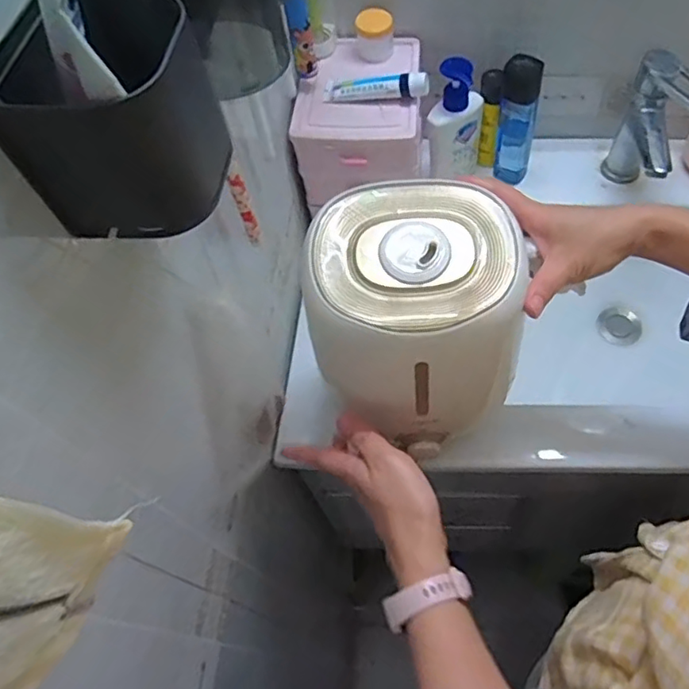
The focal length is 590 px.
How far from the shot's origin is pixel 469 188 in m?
0.425

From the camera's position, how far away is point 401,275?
409mm

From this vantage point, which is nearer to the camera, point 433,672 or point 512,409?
point 433,672

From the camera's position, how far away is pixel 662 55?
578 millimetres

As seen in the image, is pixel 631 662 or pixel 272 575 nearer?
pixel 631 662

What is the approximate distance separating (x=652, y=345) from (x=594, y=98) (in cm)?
33.2

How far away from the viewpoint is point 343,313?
1.309 feet

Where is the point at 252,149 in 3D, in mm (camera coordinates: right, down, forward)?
(-75, -167, 502)

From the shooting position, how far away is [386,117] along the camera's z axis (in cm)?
60.3

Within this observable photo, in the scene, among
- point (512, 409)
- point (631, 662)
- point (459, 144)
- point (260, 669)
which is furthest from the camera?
point (260, 669)

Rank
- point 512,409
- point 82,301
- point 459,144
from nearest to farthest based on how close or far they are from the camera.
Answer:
point 82,301
point 512,409
point 459,144

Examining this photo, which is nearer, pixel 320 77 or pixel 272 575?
pixel 320 77

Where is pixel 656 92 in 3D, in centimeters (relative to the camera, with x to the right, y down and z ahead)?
(34.2, -27.7, 58.3)

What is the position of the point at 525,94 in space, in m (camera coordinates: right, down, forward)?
(0.209, -0.290, 0.634)

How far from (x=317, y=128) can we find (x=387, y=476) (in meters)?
0.373

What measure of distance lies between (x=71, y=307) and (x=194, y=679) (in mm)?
298

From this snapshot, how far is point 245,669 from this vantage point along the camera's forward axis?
1.192 meters

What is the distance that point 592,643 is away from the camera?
1.432ft

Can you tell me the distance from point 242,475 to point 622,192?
0.574 m

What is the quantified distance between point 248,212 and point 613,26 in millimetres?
498

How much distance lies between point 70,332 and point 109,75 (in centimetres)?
12.1

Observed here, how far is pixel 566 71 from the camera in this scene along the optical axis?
2.223 ft

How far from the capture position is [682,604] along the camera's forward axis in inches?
13.19
